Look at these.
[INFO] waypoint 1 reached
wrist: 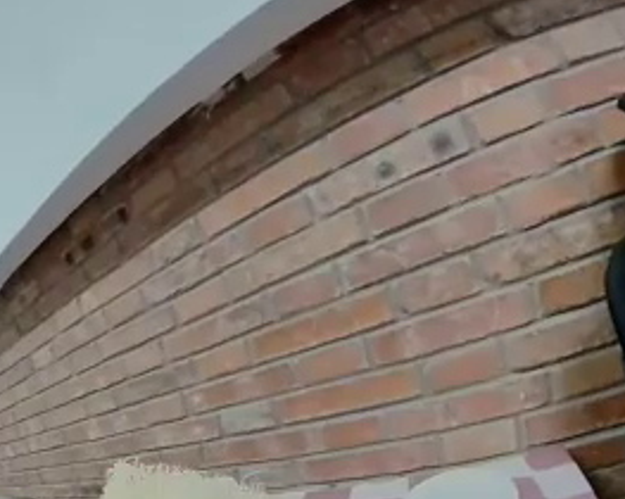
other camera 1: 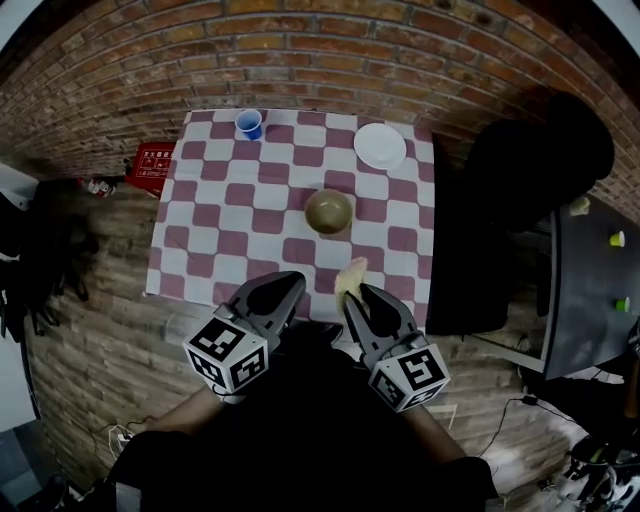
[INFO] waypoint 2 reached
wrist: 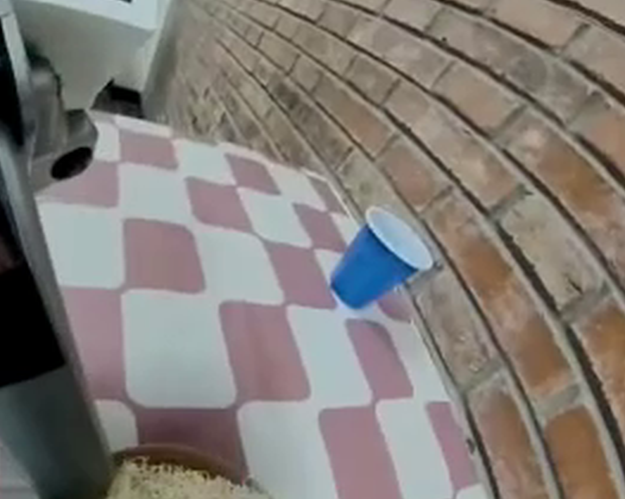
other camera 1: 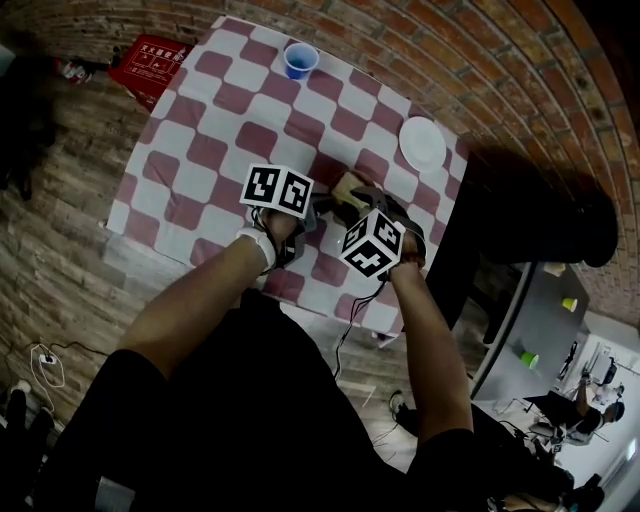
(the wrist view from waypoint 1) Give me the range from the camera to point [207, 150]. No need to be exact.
658 millimetres
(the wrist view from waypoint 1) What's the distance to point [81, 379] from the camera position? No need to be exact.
729 millimetres
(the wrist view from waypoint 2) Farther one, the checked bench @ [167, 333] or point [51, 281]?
the checked bench @ [167, 333]
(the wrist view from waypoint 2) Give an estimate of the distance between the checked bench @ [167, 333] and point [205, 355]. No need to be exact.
30 millimetres
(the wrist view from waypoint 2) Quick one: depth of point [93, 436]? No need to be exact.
74 millimetres
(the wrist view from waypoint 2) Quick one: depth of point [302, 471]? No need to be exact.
206 millimetres
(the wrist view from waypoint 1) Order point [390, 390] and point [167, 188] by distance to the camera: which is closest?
point [390, 390]
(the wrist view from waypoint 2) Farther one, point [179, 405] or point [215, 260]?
point [215, 260]
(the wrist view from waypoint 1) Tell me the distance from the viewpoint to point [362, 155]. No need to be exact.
600 millimetres
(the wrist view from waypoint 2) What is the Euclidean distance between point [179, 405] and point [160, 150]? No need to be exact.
331 millimetres
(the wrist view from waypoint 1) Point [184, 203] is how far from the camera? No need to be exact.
667 millimetres
